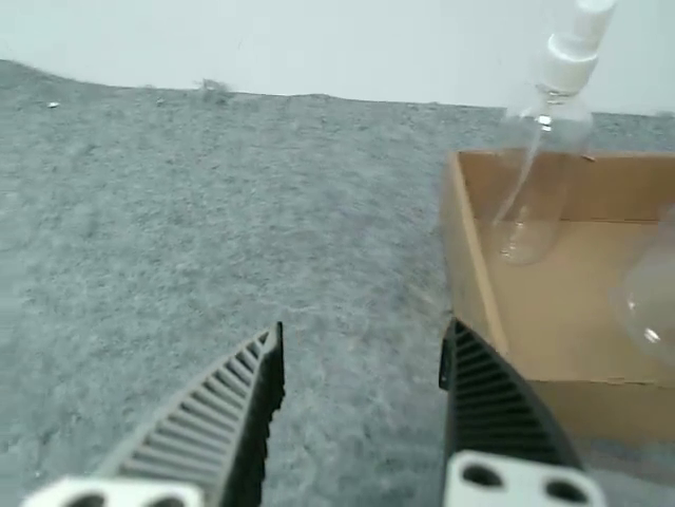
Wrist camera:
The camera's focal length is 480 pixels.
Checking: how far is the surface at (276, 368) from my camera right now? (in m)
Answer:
Roughly 0.119 metres
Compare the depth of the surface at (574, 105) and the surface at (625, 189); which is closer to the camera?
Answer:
The surface at (574, 105)
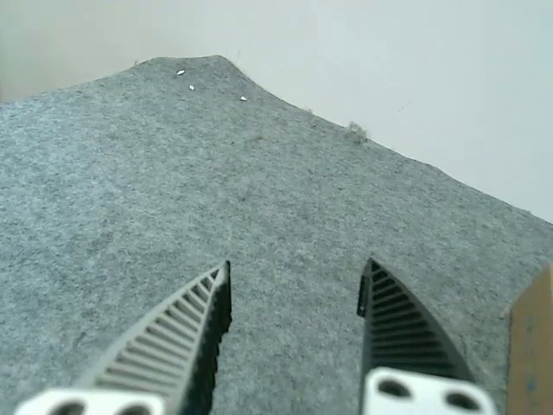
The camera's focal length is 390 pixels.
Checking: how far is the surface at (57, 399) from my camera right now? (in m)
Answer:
Roughly 0.069 metres
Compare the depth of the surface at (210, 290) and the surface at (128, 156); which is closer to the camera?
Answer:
The surface at (210, 290)
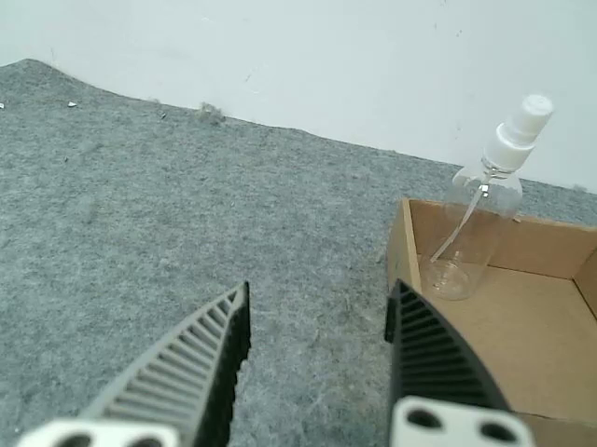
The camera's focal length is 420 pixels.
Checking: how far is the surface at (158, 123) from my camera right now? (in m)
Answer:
Roughly 0.426 metres
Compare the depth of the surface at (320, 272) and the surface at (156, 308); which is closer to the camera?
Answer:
The surface at (156, 308)
